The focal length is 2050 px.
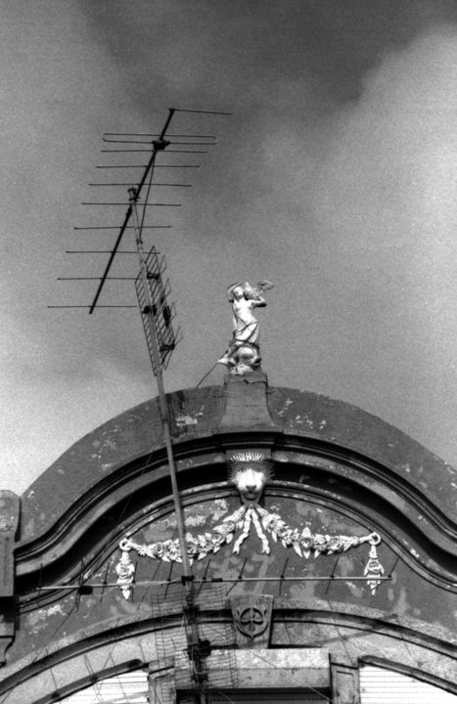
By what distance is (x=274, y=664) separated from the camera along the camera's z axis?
2347 centimetres

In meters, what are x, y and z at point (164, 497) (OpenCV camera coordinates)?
(-0.77, 1.75, 24.77)

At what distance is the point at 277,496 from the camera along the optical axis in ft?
81.5

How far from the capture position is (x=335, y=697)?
23547 millimetres

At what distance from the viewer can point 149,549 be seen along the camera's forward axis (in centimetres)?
2445

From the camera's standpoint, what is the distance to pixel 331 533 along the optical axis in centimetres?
2456

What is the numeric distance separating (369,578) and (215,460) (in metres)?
2.33

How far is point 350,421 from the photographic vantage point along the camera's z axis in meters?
25.0

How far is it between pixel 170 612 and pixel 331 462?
2654mm

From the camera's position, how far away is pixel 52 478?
24734 mm

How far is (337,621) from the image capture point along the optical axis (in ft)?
78.7

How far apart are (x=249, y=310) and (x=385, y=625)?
14.4ft

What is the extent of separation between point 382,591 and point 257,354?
3354mm

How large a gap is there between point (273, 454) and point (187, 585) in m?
1.98

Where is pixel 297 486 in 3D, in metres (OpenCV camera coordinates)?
(0.84, 1.63, 24.81)

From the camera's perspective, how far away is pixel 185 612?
2375cm

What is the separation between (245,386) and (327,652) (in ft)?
11.4

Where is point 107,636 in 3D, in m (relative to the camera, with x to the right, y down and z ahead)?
(-1.41, 3.31, 23.91)
